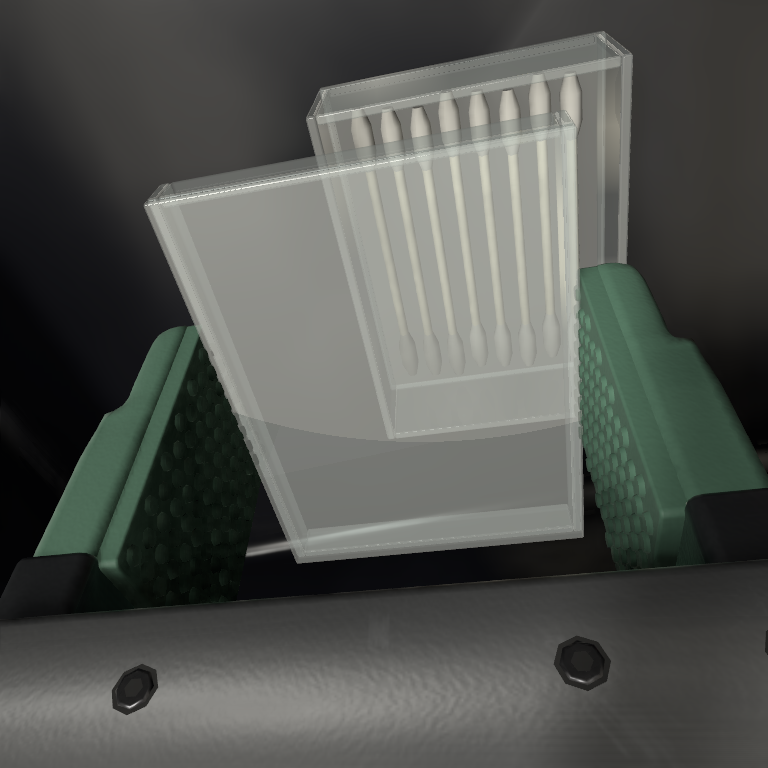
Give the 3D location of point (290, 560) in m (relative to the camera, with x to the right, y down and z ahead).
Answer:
(-0.034, 0.065, 0.240)

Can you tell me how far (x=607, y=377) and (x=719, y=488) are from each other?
0.086ft

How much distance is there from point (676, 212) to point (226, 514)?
0.418 feet

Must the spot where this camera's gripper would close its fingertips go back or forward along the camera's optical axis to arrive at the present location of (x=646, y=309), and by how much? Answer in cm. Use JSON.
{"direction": "back", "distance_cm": 3.0}

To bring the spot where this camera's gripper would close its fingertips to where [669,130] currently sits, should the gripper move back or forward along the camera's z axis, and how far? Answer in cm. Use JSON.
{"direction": "forward", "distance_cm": 1.8}

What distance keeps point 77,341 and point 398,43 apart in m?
0.123

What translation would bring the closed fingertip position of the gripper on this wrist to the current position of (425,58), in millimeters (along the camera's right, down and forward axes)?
(6, -68, 11)

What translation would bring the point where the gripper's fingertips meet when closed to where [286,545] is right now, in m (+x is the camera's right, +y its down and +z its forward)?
(-0.040, 0.063, 0.112)

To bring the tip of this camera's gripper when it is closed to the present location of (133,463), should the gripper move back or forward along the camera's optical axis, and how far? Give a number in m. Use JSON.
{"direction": "back", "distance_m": 0.032}

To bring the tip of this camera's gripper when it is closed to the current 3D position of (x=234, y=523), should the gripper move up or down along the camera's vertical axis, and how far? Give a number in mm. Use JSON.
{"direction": "down", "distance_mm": 29}

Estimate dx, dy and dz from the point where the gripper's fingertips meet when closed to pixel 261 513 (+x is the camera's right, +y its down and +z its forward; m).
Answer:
(-0.047, 0.049, 0.104)

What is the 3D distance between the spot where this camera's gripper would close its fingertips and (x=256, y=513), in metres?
0.125

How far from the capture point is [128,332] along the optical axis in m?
0.190

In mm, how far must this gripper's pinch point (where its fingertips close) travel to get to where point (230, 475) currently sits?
39

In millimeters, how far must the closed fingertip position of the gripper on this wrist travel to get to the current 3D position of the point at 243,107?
73

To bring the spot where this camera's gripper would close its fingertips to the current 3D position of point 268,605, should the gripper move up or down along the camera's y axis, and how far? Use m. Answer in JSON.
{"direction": "down", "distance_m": 0.026}

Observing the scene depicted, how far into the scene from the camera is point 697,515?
73 mm

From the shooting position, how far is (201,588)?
0.357 ft

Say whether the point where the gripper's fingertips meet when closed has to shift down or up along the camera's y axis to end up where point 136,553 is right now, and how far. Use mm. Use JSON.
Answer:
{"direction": "down", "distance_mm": 26}

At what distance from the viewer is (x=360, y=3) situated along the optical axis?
137mm
